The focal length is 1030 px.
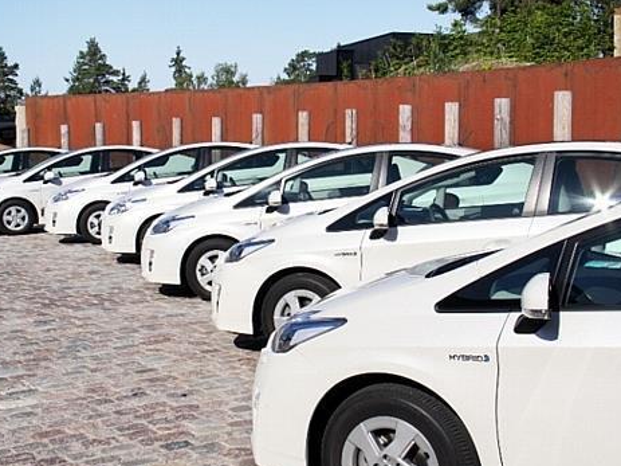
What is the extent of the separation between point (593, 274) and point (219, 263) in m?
4.42

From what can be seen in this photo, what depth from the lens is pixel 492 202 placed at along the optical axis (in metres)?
6.83

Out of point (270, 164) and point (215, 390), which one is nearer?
point (215, 390)

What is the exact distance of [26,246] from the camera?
50.6 feet

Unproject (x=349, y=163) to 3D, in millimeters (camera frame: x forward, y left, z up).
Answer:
(9199, -347, 623)

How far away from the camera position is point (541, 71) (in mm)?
15376

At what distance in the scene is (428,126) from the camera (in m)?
17.5

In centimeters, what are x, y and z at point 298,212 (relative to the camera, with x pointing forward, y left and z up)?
(942, 11, 18)

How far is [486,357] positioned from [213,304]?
13.5 ft

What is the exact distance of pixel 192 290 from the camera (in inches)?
408

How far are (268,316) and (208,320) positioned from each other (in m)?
1.83

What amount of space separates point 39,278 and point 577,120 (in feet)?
25.3

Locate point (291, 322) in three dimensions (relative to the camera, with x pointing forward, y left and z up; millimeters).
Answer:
(4633, 85, -405)

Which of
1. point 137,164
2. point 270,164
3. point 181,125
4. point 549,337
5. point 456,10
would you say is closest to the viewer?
point 549,337

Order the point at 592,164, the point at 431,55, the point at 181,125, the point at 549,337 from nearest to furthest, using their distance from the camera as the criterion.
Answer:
the point at 549,337 < the point at 592,164 < the point at 181,125 < the point at 431,55

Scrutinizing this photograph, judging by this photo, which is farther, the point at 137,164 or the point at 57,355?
the point at 137,164

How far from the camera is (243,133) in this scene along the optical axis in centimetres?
2223

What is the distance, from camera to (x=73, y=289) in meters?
11.1

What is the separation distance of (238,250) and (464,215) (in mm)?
1841

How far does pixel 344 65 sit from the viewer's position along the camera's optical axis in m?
36.8

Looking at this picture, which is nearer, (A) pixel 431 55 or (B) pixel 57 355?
(B) pixel 57 355

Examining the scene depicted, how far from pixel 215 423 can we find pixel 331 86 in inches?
566

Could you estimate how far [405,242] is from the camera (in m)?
6.89
